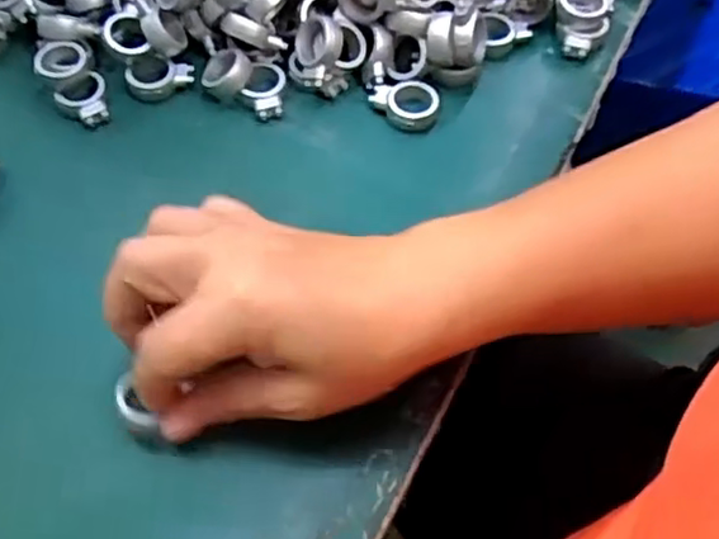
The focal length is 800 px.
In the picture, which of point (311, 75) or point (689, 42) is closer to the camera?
point (311, 75)

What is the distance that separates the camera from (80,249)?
36.5 centimetres

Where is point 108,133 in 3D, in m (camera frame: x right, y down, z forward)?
(-0.128, -0.069, 0.399)

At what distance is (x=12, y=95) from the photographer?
40.9 centimetres

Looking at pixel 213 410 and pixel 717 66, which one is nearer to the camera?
pixel 213 410

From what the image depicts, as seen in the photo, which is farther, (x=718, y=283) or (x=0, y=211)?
(x=0, y=211)

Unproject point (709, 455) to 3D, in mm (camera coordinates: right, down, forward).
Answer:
(98, 52, 229)

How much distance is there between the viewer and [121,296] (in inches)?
11.63

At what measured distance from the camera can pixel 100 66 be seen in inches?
16.81

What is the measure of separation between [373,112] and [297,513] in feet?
0.679

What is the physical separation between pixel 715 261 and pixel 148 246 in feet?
0.698

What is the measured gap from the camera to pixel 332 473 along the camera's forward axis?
31.4cm

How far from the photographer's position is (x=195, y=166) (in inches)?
15.66

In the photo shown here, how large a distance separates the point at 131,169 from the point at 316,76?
104mm

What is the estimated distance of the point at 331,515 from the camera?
306 mm

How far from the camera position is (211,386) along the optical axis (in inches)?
11.56

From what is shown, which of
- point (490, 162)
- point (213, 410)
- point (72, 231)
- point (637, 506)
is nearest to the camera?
point (637, 506)

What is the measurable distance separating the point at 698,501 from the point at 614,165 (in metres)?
0.151

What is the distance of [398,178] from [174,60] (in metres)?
0.135

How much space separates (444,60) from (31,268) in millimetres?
227

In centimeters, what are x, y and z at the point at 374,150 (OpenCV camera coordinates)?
(0.7, -6.0, 40.4)

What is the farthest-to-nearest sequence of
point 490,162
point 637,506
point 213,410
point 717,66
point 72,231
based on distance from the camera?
point 717,66 → point 490,162 → point 72,231 → point 213,410 → point 637,506

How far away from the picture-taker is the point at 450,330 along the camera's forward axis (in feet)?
0.953
